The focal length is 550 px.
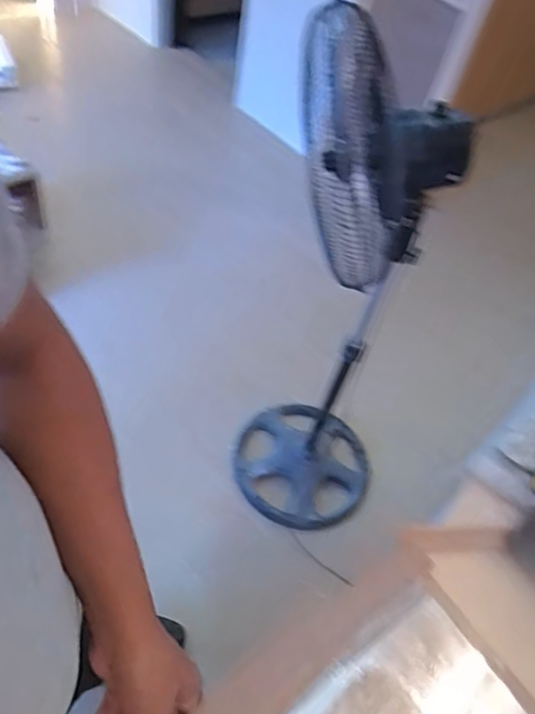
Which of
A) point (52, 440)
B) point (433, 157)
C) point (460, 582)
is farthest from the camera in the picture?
point (433, 157)

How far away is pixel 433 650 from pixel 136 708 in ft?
1.02

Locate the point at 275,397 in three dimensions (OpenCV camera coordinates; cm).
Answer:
(2.7, 13.3, 173.7)

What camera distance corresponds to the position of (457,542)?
2.093 ft

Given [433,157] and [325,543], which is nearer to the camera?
[433,157]

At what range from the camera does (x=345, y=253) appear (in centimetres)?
110.1

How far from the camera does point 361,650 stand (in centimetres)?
53.7

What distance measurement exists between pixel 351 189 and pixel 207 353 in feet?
3.33

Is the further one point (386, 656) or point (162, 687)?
point (386, 656)

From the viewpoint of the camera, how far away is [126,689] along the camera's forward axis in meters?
0.41

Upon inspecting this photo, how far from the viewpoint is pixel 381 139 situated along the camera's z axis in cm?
89.2

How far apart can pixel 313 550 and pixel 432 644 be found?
3.043 ft

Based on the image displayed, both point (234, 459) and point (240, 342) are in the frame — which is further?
point (240, 342)

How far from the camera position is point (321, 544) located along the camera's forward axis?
4.780 ft

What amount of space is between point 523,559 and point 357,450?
3.295 ft

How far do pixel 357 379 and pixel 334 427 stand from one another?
0.571ft

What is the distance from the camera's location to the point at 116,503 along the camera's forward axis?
17.29 inches

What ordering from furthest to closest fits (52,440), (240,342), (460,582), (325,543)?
(240,342) → (325,543) → (460,582) → (52,440)

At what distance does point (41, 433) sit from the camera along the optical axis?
418 mm

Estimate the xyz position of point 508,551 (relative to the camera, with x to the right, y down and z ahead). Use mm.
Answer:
(296, 239, 648)

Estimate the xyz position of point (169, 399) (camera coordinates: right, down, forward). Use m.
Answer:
(-0.312, 0.139, 1.753)

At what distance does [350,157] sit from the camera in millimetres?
958

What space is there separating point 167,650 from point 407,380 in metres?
1.43
